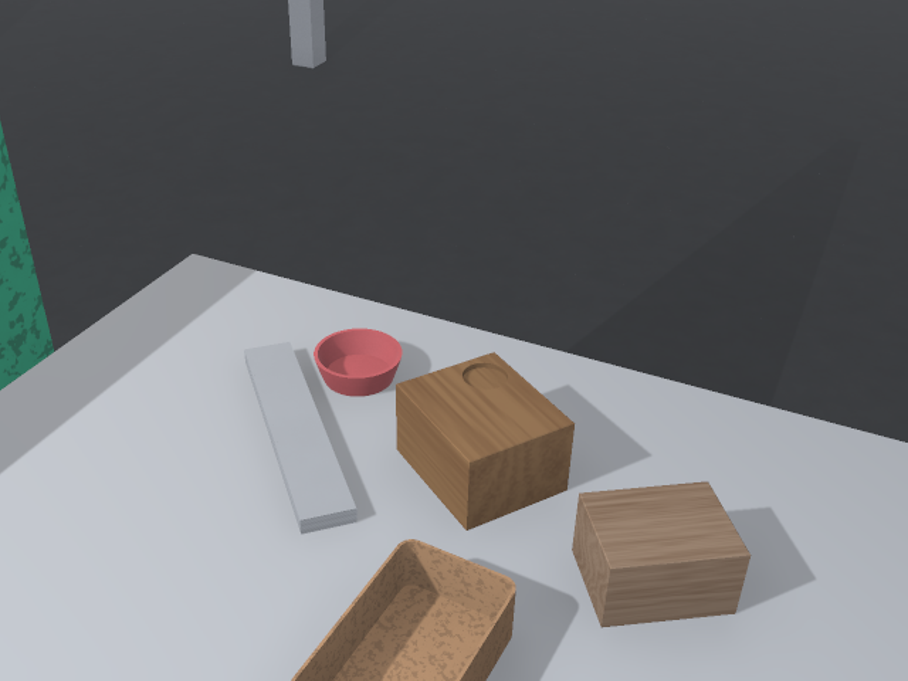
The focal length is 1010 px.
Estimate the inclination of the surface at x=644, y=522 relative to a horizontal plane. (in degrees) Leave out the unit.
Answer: 0
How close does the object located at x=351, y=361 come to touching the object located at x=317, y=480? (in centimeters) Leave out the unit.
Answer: 1.0
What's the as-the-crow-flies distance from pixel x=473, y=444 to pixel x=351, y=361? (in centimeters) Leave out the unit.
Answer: 15.7
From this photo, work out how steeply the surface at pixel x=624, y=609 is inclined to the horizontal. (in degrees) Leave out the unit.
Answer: 90
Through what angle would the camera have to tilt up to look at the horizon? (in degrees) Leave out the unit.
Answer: 34
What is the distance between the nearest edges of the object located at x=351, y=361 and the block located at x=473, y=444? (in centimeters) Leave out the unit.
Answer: 4.7
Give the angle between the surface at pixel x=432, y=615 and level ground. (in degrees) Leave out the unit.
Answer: 0
